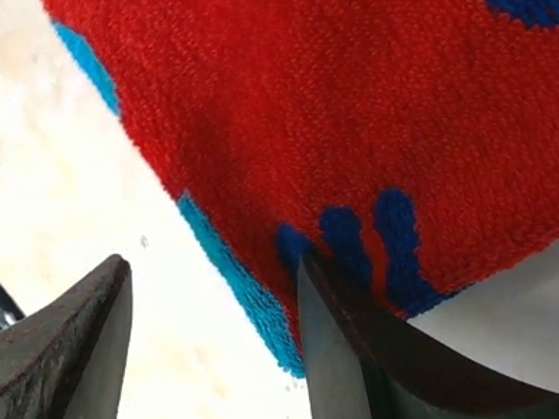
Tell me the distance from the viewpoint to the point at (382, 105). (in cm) 11.5 cm.
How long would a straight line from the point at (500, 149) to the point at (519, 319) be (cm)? 4.2 cm.
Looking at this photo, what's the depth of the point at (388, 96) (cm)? 11.4 cm.
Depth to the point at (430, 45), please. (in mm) 107 mm.
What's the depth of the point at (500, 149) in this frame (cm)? 10.6 cm.
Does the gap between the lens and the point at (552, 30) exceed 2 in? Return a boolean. True
